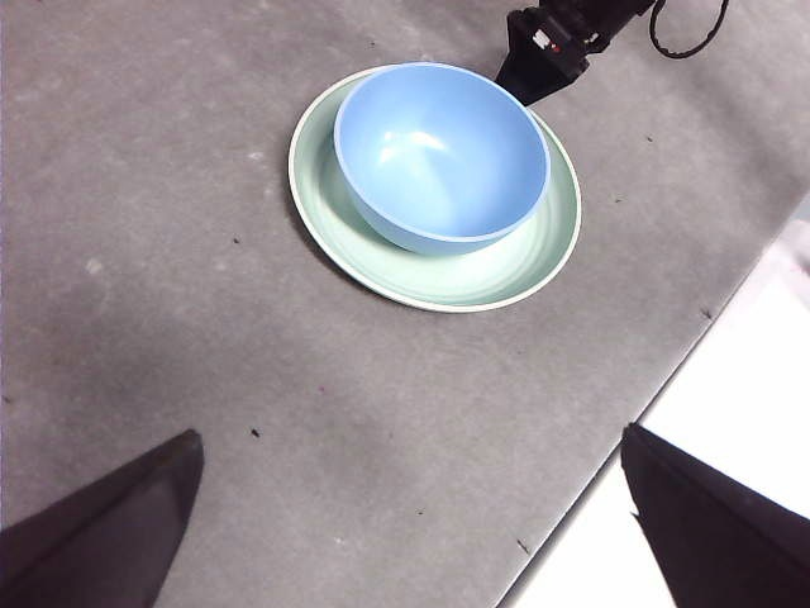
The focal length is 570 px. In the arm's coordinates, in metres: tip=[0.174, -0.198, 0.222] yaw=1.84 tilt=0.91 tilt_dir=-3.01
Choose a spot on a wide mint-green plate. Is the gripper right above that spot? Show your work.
Wide mint-green plate: pixel (490, 278)
Where the gripper would land: (348, 562)
Offset right in the picture ≈ 0.086 m
Offset up in the picture ≈ 0.176 m
Picture right, in the arm's axes = (cos(yaw), sin(yaw)) = (cos(1.84), sin(1.84)) = (-0.266, 0.964)
Picture up, in the arm's axes = (-sin(yaw), cos(yaw)) = (-0.964, -0.266)
Move = offset right * picture right + offset up * picture up = 0.086 * (-0.266, 0.964) + 0.176 * (-0.964, -0.266) = (-0.193, 0.036) m
Target = tip + move = (0.174, -0.198) + (-0.193, 0.036) = (-0.019, -0.162) m
Distance to move = sqrt((-0.193)^2 + 0.036^2) = 0.196 m
Lined up (within 0.02 m)? 0.196 >= 0.02, so no
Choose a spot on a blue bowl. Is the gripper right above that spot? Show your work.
Blue bowl: pixel (443, 155)
Where the gripper would land: (348, 562)
Offset right in the picture ≈ 0.053 m
Offset up in the picture ≈ 0.272 m
Picture right, in the arm's axes = (cos(yaw), sin(yaw)) = (cos(1.84), sin(1.84)) = (-0.266, 0.964)
Picture up, in the arm's axes = (-sin(yaw), cos(yaw)) = (-0.964, -0.266)
Move = offset right * picture right + offset up * picture up = 0.053 * (-0.266, 0.964) + 0.272 * (-0.964, -0.266) = (-0.276, -0.021) m
Target = tip + move = (0.174, -0.198) + (-0.276, -0.021) = (-0.102, -0.219) m
Distance to move = sqrt((-0.276)^2 + (-0.021)^2) = 0.277 m
Lined up (within 0.02 m)? 0.277 >= 0.02, so no
